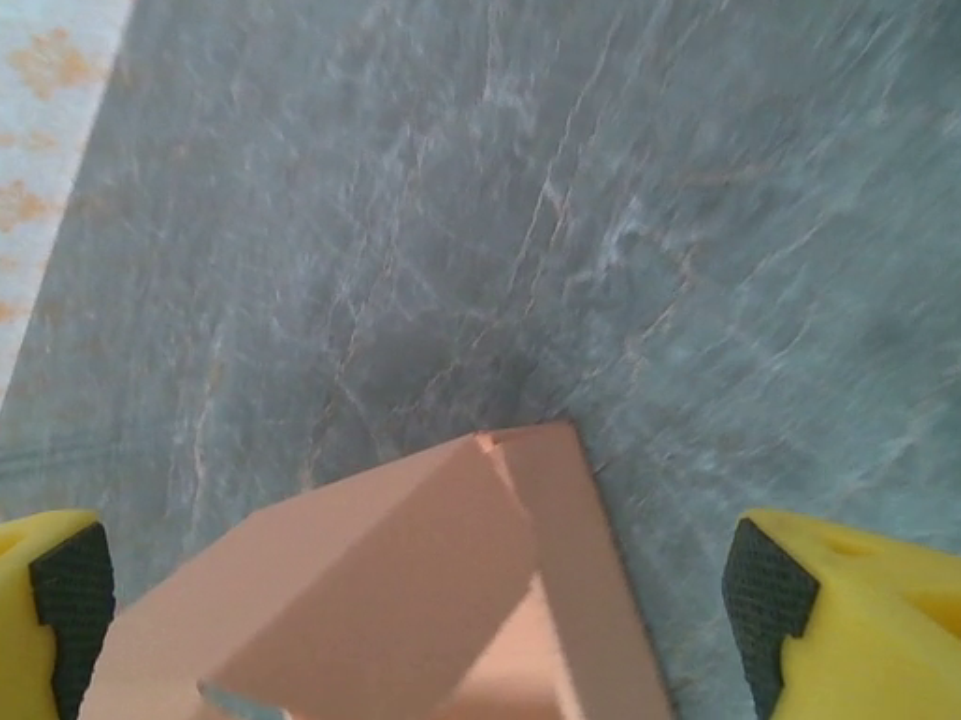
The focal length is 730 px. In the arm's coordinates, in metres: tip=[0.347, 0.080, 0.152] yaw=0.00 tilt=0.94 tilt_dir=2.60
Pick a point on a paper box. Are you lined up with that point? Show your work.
Paper box: pixel (369, 601)
Going straight down, the gripper lands at: (827, 400)
Gap right in the image ≈ -0.062 m
Gap up in the image ≈ -0.042 m
Image right, in the arm's axes = (cos(yaw), sin(yaw)) = (cos(0.00), sin(0.00)) = (1.000, 0.000)
Image up, in the arm's axes = (-sin(yaw), cos(yaw)) = (0.000, 1.000)
Move = gap right × image right + gap up × image up = -0.062 × (1.000, 0.000) + (-0.042) × (0.000, 1.000) = (-0.062, -0.042) m
Goal = tip + move = (0.347, 0.080) + (-0.062, -0.042) = (0.285, 0.038) m
Length of the move = √((-0.062)² + (-0.042)²) = 0.075 m
Lined up (within 0.02 m)? 0.075 ≥ 0.02, so no
